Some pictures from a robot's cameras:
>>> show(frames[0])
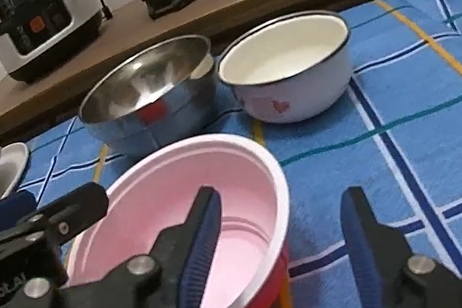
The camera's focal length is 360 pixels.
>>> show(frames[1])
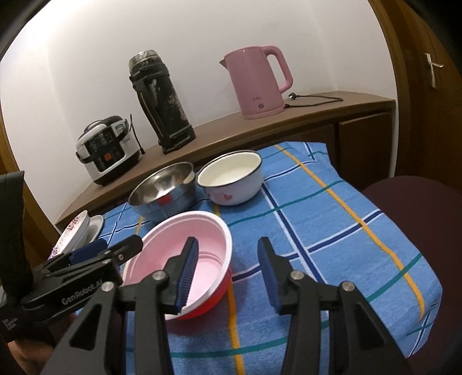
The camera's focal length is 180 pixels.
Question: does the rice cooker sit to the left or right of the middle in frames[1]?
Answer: left

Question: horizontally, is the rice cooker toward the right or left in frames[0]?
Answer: left

